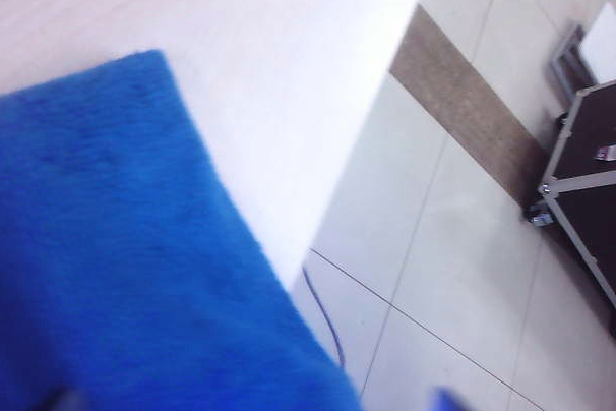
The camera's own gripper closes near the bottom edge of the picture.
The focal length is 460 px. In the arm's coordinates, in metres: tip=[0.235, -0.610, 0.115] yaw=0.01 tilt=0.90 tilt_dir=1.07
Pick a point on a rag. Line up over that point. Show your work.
Rag: pixel (119, 287)
Spot straight below the gripper: (167, 366)
Gap right in the image ≈ -0.016 m
Gap up in the image ≈ 0.023 m
Image right, in the arm's axes = (cos(yaw), sin(yaw)) = (cos(0.01), sin(0.01)) = (1.000, 0.010)
Image up, in the arm's axes = (-sin(yaw), cos(yaw)) = (-0.010, 1.000)
Move = gap right · image right + gap up · image up = -0.016 · (1.000, 0.010) + 0.023 · (-0.010, 1.000) = (-0.016, 0.023) m
New position = tip + move = (0.235, -0.610) + (-0.016, 0.023) = (0.219, -0.587) m
Length of the move = √((-0.016)² + 0.023²) = 0.028 m
Already lined up (within 0.02 m)? 0.028 ≥ 0.02, so no
